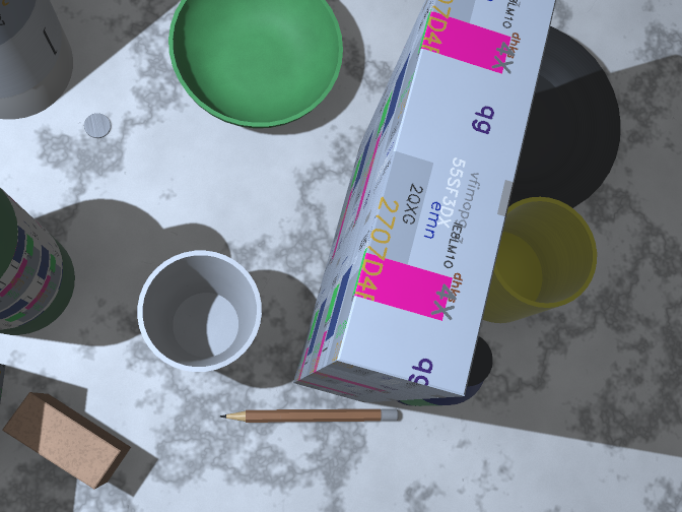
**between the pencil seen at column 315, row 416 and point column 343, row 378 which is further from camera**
pencil seen at column 315, row 416

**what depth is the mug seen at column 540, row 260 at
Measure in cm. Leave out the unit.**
61.1

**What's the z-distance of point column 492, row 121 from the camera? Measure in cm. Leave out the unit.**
34.2

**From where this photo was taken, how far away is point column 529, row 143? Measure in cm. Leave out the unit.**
63.0

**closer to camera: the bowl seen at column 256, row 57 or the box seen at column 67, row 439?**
box

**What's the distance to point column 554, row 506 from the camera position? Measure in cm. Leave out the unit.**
58.4

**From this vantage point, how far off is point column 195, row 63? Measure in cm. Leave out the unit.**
60.0

